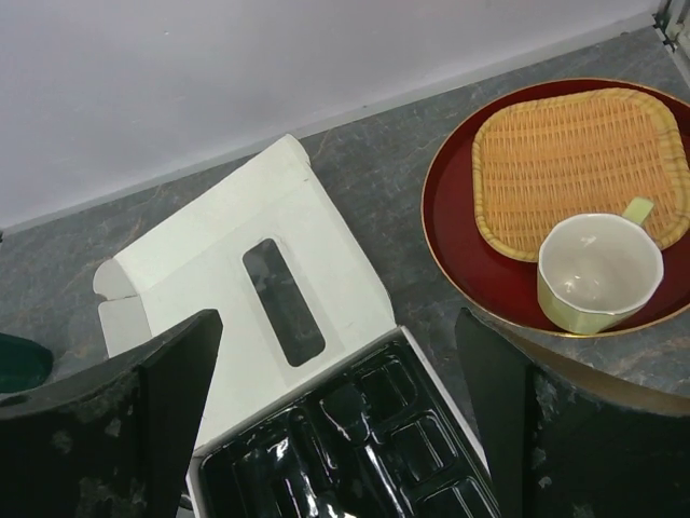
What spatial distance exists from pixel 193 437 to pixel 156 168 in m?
0.678

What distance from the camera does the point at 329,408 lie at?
16.39 inches

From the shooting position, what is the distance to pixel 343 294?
1.437 ft

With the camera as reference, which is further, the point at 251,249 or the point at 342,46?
the point at 342,46

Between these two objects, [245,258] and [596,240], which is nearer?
[596,240]

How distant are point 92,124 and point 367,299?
49.6cm

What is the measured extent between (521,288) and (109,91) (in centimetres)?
57.8

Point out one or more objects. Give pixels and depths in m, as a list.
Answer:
- red plate (453, 217): 0.489 m
- cup (597, 269): 0.320 m
- woven mat (570, 162): 0.459 m

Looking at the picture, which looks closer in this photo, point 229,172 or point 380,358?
point 380,358

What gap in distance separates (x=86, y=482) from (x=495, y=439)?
9.6 centimetres

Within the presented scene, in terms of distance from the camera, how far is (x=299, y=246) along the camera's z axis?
0.473m

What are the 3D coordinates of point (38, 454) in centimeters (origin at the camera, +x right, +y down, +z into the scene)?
(-4.4, 2.8, 6.0)

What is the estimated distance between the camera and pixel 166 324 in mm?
493

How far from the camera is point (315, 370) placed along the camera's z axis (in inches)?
16.62

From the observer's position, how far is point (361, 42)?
1.751ft

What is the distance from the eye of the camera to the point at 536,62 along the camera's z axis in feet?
1.804

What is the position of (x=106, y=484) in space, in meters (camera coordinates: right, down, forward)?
(-0.044, 0.042, 0.078)

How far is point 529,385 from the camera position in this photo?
0.093 metres
